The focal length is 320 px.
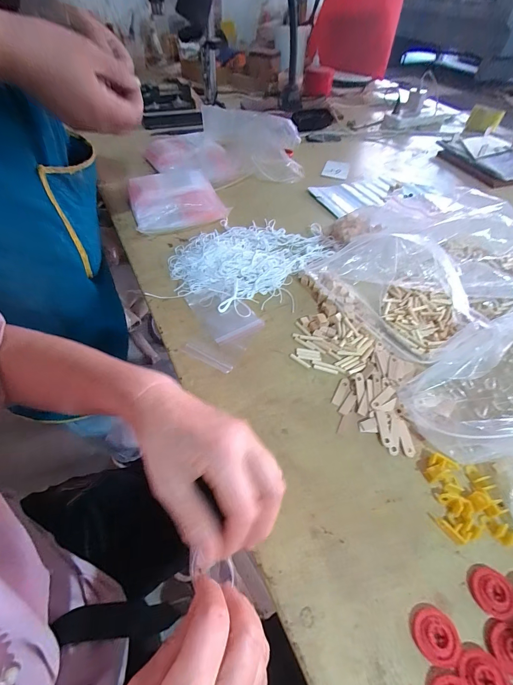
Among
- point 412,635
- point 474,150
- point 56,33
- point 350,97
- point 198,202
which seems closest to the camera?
point 412,635

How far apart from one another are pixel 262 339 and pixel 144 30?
119.9 cm

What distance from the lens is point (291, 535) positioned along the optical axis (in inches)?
11.17

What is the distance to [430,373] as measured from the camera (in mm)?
380

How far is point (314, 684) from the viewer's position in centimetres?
22.7

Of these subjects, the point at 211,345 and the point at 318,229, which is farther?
the point at 318,229

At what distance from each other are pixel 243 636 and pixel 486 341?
1.249ft

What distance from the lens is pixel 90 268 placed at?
0.487 m

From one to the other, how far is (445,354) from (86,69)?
18.45 inches

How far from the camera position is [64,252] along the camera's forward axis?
1.420 feet

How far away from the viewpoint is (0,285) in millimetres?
376

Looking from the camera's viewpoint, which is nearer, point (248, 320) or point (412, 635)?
point (412, 635)

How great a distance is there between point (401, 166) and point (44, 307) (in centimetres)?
89.4

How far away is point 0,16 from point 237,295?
0.342 meters

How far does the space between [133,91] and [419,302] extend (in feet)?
1.474

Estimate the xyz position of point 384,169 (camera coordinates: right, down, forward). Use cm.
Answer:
(33.4, -45.0, 83.3)

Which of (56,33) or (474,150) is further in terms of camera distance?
(474,150)

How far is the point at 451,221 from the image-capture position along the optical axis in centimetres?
48.0

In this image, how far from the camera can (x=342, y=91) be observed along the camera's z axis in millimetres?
1270

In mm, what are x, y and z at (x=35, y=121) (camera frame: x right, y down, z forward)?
(-241, -240, 348)

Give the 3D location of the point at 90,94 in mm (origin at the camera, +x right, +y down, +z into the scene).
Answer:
(-159, -238, 308)

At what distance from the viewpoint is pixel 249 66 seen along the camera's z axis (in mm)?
1240

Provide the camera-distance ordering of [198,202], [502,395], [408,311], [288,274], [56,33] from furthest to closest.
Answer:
[198,202] > [288,274] > [408,311] > [502,395] > [56,33]
